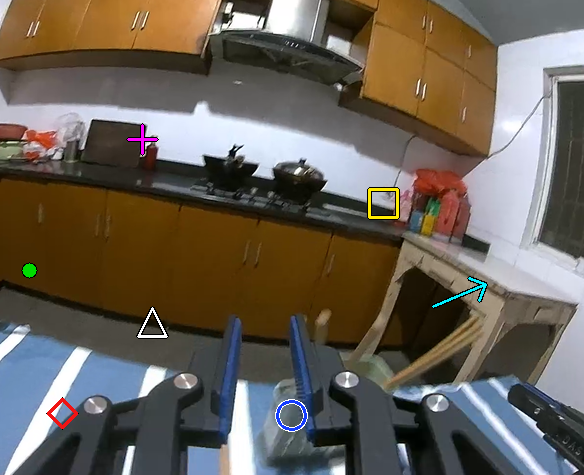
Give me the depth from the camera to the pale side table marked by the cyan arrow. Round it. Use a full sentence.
The camera is separated from the pale side table marked by the cyan arrow by 94 cm.
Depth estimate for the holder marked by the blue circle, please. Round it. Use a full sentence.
The camera is separated from the holder marked by the blue circle by 27 cm.
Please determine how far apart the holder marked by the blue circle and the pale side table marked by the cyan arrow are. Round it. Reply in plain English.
Straight-line distance, the holder marked by the blue circle to the pale side table marked by the cyan arrow: 99 cm.
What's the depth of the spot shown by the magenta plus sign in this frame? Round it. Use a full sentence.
The spot shown by the magenta plus sign sits 170 cm from the camera.
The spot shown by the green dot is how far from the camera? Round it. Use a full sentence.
The depth at the spot shown by the green dot is 124 cm.
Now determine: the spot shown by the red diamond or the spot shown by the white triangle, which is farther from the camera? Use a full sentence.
Given the spot shown by the red diamond and the spot shown by the white triangle, the farther one from the lens is the spot shown by the white triangle.
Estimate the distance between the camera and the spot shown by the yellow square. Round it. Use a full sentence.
From where the picture was taken, the spot shown by the yellow square is about 218 cm away.
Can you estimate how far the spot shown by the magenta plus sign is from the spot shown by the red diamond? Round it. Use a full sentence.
In the real scene, the spot shown by the red diamond and the spot shown by the magenta plus sign are separated by 182 cm, point to point.
